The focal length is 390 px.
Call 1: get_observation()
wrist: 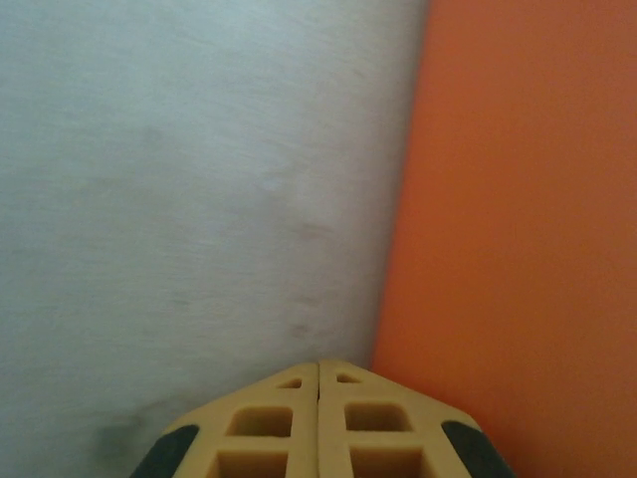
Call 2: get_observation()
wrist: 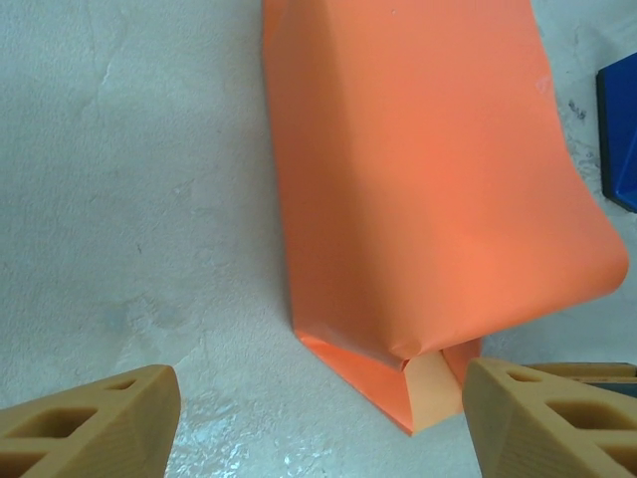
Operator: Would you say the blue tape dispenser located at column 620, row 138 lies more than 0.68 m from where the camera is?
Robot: No
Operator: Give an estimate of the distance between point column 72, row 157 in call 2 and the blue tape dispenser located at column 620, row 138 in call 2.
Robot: Around 0.460 m.
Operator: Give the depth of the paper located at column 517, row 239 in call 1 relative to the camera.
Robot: Looks like 0.071 m.
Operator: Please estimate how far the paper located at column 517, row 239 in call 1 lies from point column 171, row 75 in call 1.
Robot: Close to 0.073 m.
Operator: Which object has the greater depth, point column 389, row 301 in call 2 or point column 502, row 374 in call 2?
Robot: point column 389, row 301 in call 2
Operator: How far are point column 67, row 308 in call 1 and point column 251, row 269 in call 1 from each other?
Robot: Somewhere around 0.036 m.
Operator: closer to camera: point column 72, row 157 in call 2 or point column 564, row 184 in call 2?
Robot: Point column 72, row 157 in call 2 is closer.
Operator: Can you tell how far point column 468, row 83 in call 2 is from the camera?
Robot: Maybe 0.170 m.
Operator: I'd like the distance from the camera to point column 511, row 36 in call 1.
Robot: I'd estimate 0.079 m.
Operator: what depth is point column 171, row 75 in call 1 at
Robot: 0.076 m from the camera.
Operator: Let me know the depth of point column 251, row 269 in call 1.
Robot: Its depth is about 0.087 m.
